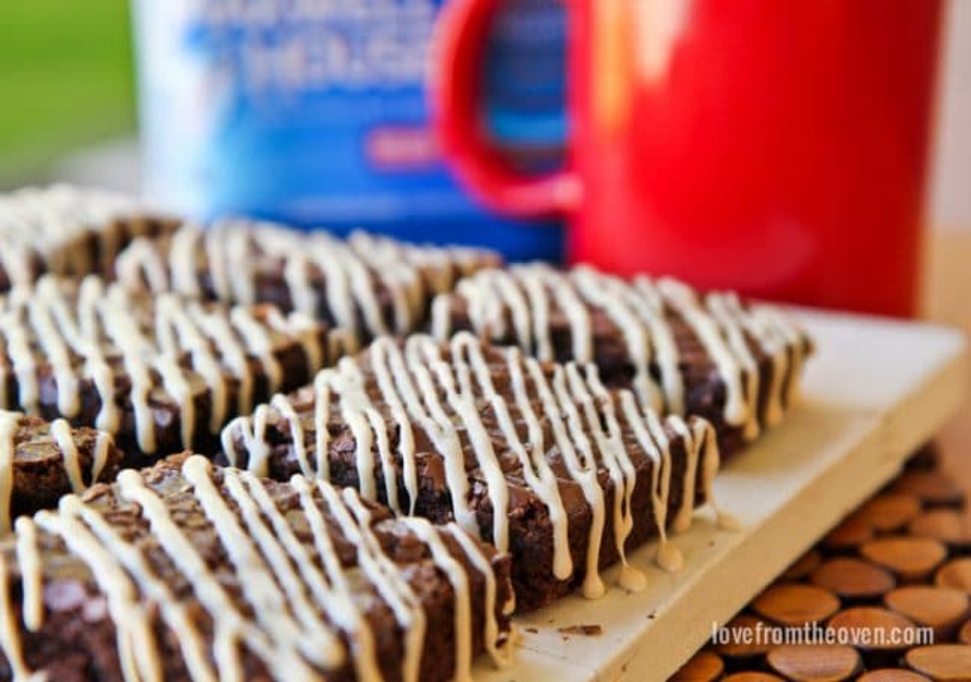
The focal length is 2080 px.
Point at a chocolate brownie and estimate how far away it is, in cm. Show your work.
Position in the image: (492, 455)
Edges: (236, 420), (707, 496)
Size in pixels = sqrt((707 - 236)**2 + (496 - 420)**2) = 477 px
Actual size ~ 7.2 cm
Depth = focal length * actual size / size in pixels = 2080 * 7.2 / 477 = 31.4 cm
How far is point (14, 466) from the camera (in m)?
0.300
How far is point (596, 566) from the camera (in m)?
0.301
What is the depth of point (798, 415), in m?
0.369
